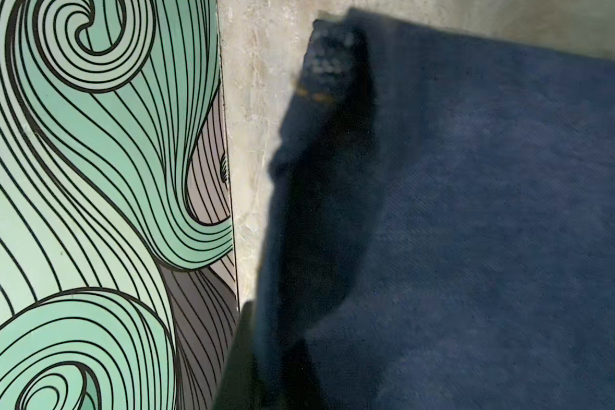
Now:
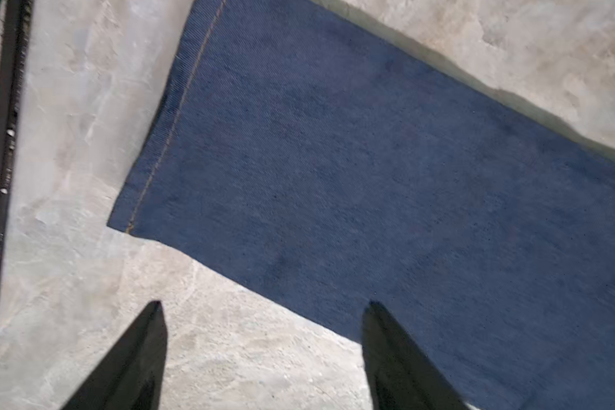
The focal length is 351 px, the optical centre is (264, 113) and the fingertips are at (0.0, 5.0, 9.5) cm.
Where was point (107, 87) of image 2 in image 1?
[266, 129]
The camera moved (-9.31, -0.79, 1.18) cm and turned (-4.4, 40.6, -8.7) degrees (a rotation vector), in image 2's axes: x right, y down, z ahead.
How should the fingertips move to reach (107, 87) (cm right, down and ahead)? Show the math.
Same point in image 1: (266, 129)
Lens distortion: small
Corrected for the turn = (266, 129) rotated by (4.4, -40.6, 8.7) degrees = (-33, 78)
Disparity in x = -33 − 107 = -140 px
Pixels from centre = -33 − 264 = -297 px
Depth = (focal length × move right − pixels from centre × move ahead) ÷ disparity = (351 × (-9.31) − (-297) × 1.18) ÷ (-140) = (-3267.81 − (-350.46)) ÷ (-140) = -2917.35 ÷ (-140) = 20.8 cm
Right of the camera ≈ -9.4 cm
Down from the camera ≈ -1.4 cm
From the fingertips = (right, down, depth) − fingertips = (-9.4, -1.4, 20.8) − (0.0, 5.0, 9.5) = (-9.4, -6.4, 11.3) cm
Between the fingers? no
